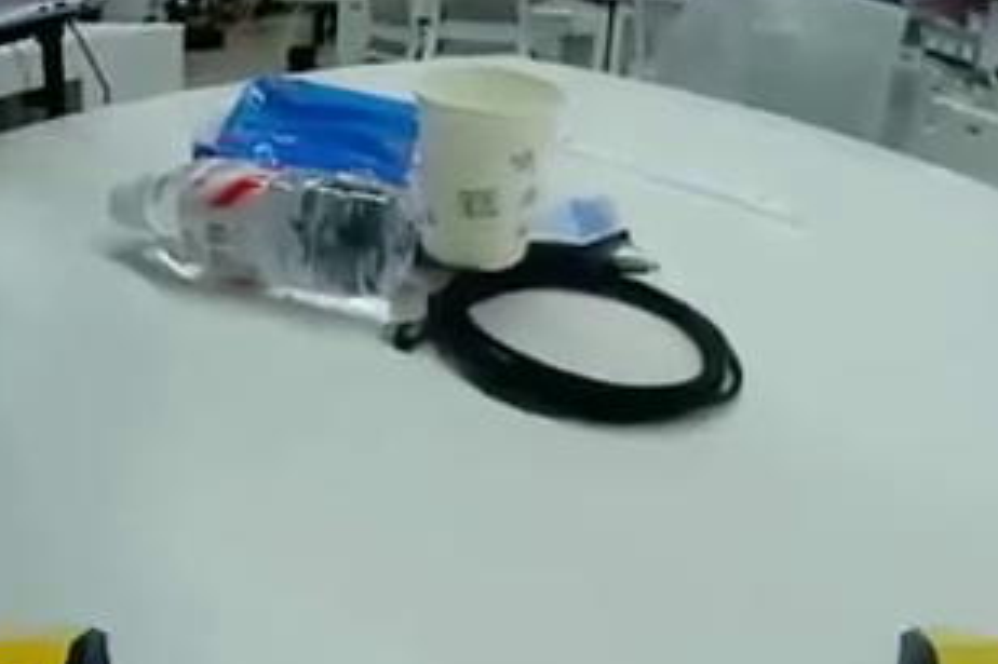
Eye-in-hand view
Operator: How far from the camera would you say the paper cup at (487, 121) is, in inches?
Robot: roughly 11.1 in
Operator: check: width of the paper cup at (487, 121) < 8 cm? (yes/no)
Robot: yes
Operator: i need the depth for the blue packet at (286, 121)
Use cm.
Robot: roughly 38.6 cm
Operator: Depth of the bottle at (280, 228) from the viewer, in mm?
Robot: roughly 306 mm
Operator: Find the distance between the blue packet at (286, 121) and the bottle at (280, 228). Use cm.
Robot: roughly 11.5 cm
